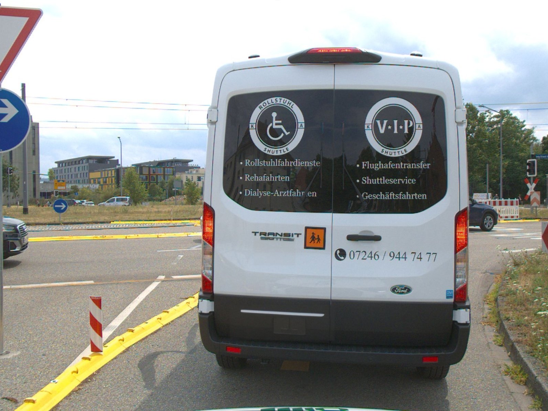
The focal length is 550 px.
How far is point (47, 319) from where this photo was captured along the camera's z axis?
267 inches

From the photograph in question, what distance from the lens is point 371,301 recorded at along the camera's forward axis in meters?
3.76

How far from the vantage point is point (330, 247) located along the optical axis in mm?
3818

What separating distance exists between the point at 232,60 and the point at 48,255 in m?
11.1

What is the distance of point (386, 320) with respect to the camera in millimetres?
3730

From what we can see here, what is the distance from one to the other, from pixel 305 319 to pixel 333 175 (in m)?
0.96

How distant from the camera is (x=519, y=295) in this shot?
6.74 metres

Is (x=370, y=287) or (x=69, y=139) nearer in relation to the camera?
(x=370, y=287)

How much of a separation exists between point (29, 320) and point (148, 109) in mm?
31889

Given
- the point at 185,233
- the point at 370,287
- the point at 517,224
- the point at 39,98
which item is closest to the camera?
the point at 370,287

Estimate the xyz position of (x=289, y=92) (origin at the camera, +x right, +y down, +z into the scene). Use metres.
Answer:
(0.11, -0.76, 3.92)

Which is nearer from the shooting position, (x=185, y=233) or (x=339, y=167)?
(x=339, y=167)

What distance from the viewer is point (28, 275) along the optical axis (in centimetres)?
1041

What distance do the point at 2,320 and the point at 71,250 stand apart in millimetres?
7890

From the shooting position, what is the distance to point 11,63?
17.3 feet

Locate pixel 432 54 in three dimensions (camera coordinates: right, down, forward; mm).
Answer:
(1114, -1010, 3867)

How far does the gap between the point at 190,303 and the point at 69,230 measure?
1549 cm

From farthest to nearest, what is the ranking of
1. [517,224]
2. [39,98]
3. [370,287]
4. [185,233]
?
[517,224], [185,233], [39,98], [370,287]

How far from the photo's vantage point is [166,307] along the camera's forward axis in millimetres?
7448

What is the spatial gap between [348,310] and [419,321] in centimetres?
47

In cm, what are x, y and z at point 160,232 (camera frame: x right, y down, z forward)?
(-413, 93, 2011)

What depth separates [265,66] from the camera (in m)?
3.99

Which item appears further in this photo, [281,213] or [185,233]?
[185,233]
